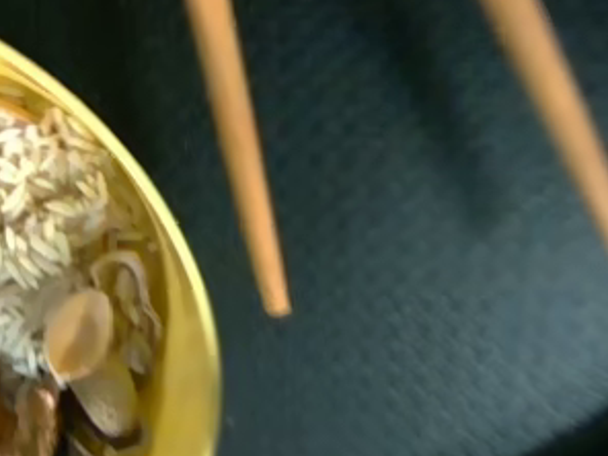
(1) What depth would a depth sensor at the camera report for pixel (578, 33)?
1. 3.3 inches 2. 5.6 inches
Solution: 2. 5.6 inches
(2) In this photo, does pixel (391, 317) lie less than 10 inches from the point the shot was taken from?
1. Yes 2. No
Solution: 1. Yes
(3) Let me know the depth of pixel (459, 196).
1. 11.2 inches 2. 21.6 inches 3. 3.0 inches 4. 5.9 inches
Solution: 4. 5.9 inches
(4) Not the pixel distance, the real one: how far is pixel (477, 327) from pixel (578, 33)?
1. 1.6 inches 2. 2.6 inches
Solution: 2. 2.6 inches
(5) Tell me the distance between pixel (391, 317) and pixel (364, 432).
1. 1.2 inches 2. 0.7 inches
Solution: 1. 1.2 inches
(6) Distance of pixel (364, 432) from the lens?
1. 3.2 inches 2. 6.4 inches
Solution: 2. 6.4 inches
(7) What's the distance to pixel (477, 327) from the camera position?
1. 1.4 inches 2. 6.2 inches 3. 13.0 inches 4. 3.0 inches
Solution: 2. 6.2 inches
